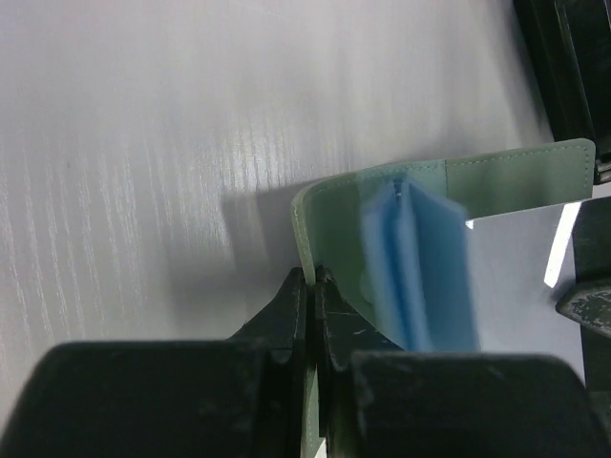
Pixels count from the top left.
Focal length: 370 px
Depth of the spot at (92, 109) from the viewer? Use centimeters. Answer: I'd say 10.8 centimeters.
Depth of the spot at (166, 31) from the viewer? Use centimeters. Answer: It's roughly 11.6 centimeters from the lens.
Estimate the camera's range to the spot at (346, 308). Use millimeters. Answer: Estimated at 100 millimeters.
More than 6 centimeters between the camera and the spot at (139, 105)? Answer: Yes
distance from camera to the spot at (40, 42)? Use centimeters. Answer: Roughly 10.0 centimeters.
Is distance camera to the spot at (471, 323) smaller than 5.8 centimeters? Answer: No
